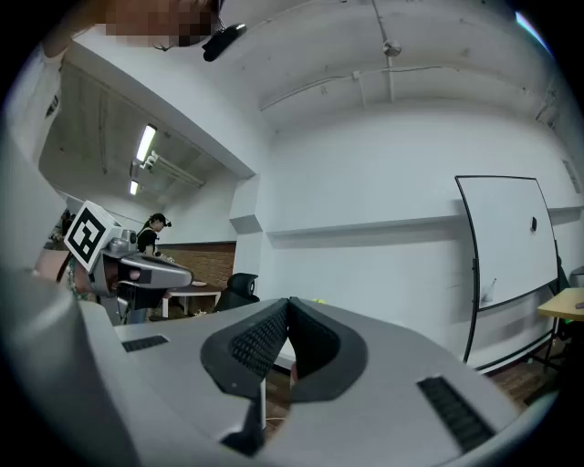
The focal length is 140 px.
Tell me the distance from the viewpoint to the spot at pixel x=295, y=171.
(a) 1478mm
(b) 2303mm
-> a
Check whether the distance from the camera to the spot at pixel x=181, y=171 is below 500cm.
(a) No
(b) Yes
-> b
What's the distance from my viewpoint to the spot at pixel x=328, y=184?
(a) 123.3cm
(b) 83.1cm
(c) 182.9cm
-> a
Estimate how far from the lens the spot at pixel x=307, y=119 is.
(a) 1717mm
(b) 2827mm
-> a
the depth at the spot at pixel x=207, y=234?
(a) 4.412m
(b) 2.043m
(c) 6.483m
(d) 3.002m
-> b
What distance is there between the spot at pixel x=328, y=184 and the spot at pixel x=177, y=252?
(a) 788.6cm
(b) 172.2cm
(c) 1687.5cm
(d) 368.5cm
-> d
